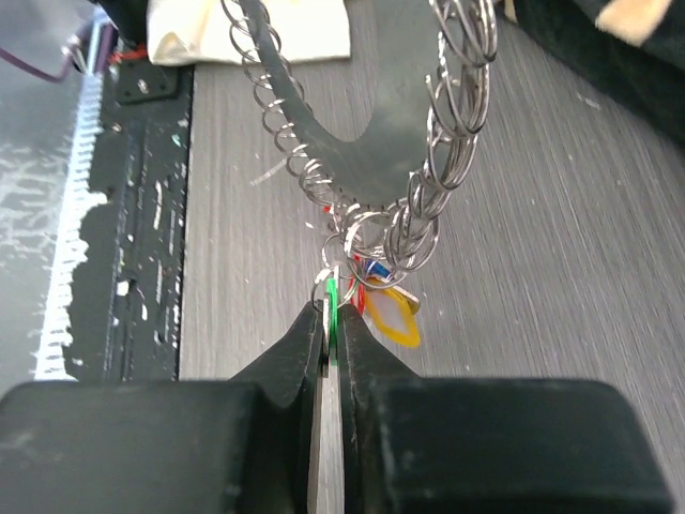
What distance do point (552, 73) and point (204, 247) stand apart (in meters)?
0.36

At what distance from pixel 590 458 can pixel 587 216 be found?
36.1 centimetres

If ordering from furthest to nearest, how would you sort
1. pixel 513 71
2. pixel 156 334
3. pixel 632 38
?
pixel 513 71 > pixel 156 334 > pixel 632 38

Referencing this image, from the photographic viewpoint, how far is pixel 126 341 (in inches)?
14.06

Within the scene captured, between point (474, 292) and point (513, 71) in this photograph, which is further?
point (513, 71)

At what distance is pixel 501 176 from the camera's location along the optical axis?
1.181 feet

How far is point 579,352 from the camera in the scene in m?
0.30

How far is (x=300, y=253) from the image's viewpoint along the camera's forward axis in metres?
0.36

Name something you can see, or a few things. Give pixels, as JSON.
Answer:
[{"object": "green-headed key", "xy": [333, 290]}, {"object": "keys", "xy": [391, 318]}]

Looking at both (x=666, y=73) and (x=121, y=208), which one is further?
(x=121, y=208)

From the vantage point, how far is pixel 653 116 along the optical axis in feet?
1.11

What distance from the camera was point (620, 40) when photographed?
309 mm

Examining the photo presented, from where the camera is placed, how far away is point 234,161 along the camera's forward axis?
1.330 ft

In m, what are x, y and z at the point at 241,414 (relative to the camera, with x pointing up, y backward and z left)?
(-0.015, -0.040, 0.009)

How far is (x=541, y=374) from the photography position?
0.30 meters

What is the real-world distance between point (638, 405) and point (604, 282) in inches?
3.51

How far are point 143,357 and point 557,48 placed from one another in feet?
1.47

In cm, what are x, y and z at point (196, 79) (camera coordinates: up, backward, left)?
(19.6, -44.9, 15.1)
